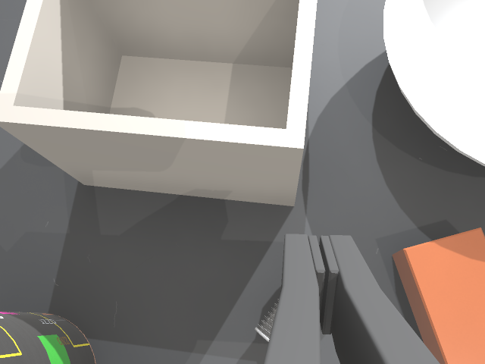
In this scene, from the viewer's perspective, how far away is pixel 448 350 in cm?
20.2

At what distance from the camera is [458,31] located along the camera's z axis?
0.266 m

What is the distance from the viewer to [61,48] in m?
0.208

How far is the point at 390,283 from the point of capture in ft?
0.766

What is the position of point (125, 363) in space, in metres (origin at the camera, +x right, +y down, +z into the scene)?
(-0.059, 0.091, 0.231)

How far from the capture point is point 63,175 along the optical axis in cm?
26.3

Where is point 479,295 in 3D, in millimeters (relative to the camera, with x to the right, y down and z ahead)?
(107, 51, 207)

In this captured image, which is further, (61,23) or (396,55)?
(396,55)

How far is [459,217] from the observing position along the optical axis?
24.0cm

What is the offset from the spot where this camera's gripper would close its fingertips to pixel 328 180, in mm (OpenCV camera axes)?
(28, -23, 129)

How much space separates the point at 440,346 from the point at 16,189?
0.770 feet

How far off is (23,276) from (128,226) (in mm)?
62

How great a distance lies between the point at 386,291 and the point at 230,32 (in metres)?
0.156

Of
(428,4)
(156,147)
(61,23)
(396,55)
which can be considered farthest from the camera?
(428,4)

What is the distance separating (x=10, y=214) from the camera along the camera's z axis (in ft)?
0.847

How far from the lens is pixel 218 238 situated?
0.808 feet

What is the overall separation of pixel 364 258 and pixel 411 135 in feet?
0.243

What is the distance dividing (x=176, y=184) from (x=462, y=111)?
6.33 inches

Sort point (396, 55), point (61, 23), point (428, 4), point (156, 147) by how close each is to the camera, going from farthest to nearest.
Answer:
point (428, 4), point (396, 55), point (61, 23), point (156, 147)

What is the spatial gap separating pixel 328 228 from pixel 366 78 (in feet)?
0.300

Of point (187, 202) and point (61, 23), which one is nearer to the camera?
point (61, 23)

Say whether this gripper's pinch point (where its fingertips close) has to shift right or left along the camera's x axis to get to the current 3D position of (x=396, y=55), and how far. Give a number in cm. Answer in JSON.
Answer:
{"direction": "right", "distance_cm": 5.9}

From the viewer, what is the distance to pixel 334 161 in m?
0.254

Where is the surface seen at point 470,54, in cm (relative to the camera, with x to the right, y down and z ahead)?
(13.0, -7.3, 26.2)

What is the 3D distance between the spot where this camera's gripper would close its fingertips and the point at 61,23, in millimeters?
161

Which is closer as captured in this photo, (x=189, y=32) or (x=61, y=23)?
(x=61, y=23)
